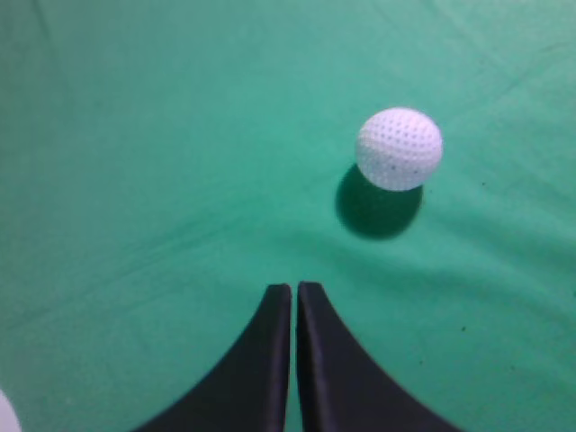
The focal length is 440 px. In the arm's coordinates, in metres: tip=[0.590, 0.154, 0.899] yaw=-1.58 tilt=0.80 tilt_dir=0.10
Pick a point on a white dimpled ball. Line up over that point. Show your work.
White dimpled ball: pixel (399, 144)
Going straight down, the gripper lands at: (314, 353)
Offset right in the picture ≈ 0.041 m
Offset up in the picture ≈ 0.086 m
Picture right, in the arm's axes = (cos(yaw), sin(yaw)) = (cos(-1.58), sin(-1.58)) = (-0.009, -1.000)
Picture up, in the arm's axes = (-sin(yaw), cos(yaw)) = (1.000, -0.009)
Move = offset right * picture right + offset up * picture up = 0.041 * (-0.009, -1.000) + 0.086 * (1.000, -0.009) = (0.086, -0.042) m
Target = tip + move = (0.590, 0.154) + (0.086, -0.042) = (0.676, 0.112) m
Distance to move = sqrt(0.086^2 + (-0.042)^2) = 0.096 m
Lined up before moving (within 0.02 m)? 0.096 >= 0.02, so no
